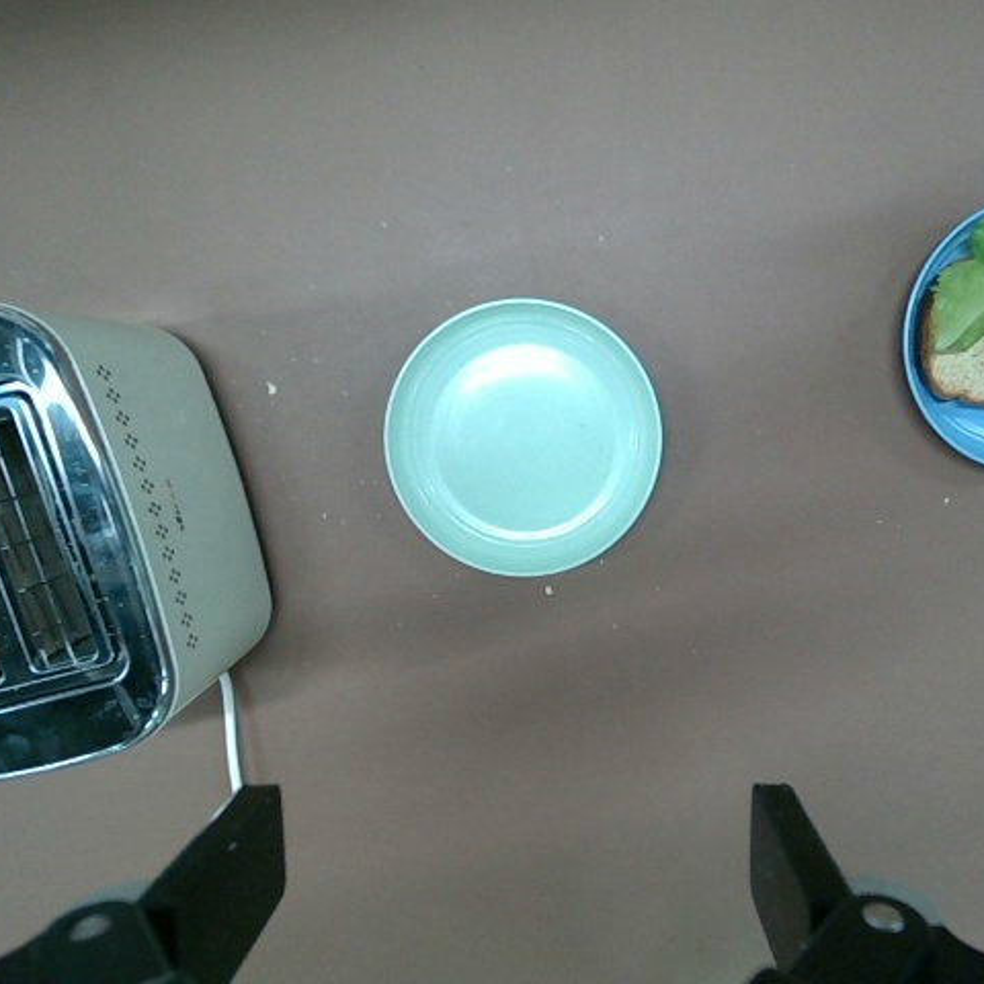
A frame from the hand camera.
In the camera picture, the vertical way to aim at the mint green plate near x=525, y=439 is up.
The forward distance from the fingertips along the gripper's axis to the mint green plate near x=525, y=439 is 428 millimeters.
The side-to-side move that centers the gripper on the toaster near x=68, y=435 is 248 millimeters to the left.
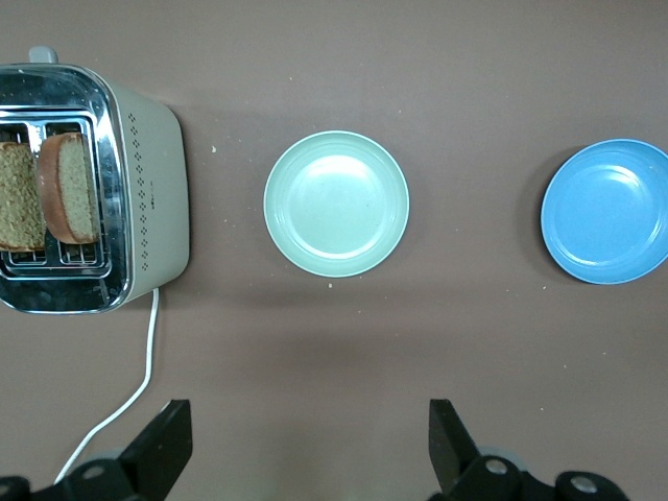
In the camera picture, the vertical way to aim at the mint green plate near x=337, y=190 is up.
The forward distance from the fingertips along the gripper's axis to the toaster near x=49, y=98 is 236 millimeters.
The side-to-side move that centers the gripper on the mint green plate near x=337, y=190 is 10 millimeters to the right.
